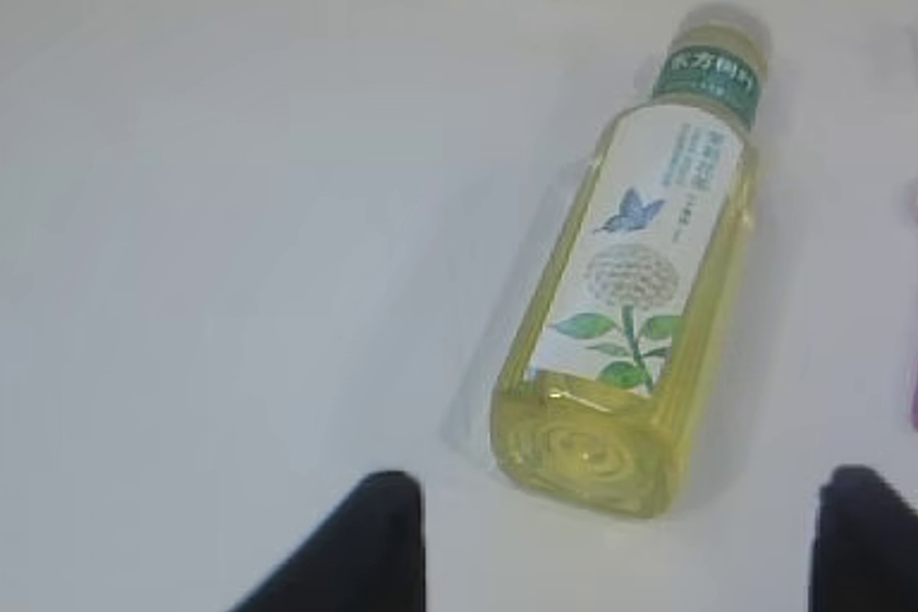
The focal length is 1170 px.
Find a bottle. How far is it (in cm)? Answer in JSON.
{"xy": [603, 381], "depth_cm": 33.4}
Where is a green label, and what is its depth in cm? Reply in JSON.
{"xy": [704, 70], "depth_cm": 43.4}
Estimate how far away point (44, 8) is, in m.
0.503
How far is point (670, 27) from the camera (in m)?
0.523
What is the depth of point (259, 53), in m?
0.495
